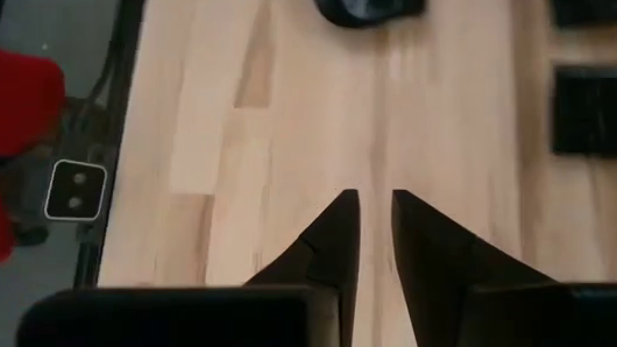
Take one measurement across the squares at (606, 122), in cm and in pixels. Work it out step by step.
True size ≈ 6.2 cm
Edge pixels: (606, 65), (606, 156)
Size in pixels = 156 - 65 = 91 px
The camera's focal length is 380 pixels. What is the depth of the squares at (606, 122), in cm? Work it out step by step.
Depth = focal length × true size / size in pixels = 380 × 6.2 / 91 = 25.9 cm
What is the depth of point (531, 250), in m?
0.241
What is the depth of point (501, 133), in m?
0.262
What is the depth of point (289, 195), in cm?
28.4
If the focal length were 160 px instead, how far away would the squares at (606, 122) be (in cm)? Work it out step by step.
Depth = focal length × true size / size in pixels = 160 × 6.2 / 91 = 10.9 cm
